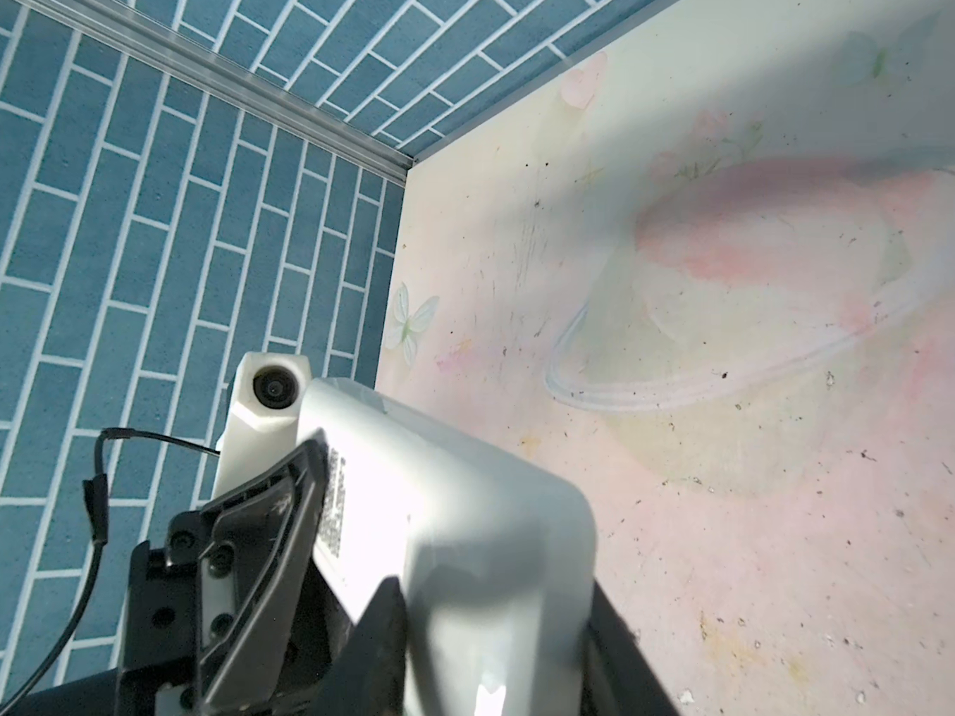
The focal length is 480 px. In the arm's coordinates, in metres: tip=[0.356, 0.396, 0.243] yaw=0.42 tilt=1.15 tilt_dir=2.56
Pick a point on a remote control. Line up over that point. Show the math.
Remote control: at (454, 507)
Where the gripper would land: (842, 569)
Error right in the image ≈ 0.008 m, after correcting for the viewing angle (in raw pixels, the point is left of the landing spot)
Error up in the image ≈ 0.016 m
Image right, in the arm's axes = (cos(yaw), sin(yaw)) = (cos(0.42), sin(0.42)) = (0.913, 0.408)
Image up, in the arm's axes = (-sin(yaw), cos(yaw)) = (-0.408, 0.913)
Move = error right × image right + error up × image up = 0.008 × (0.913, 0.408) + 0.016 × (-0.408, 0.913) = (0.001, 0.018) m
Target = tip + move = (0.356, 0.396) + (0.001, 0.018) = (0.357, 0.414) m
Length of the move = √(0.001² + 0.018²) = 0.018 m
Lined up to begin with (within 0.02 m)? 0.018 < 0.02, so yes
